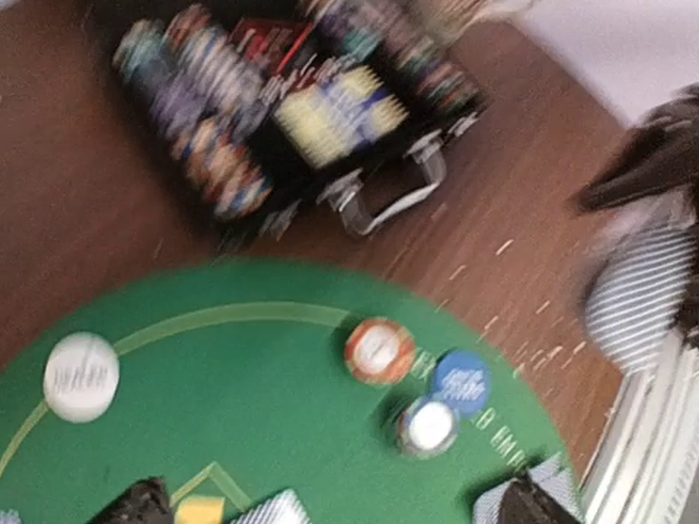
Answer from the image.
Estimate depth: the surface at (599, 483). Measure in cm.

36.2 centimetres or so.

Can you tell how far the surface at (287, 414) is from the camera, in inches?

I'd say 12.0 inches.

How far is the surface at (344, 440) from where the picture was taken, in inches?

Approximately 12.2 inches.

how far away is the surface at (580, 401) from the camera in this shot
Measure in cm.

39.0 centimetres from the camera.

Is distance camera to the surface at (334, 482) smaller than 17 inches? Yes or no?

yes

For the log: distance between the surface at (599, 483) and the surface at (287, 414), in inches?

Roughly 11.1 inches.

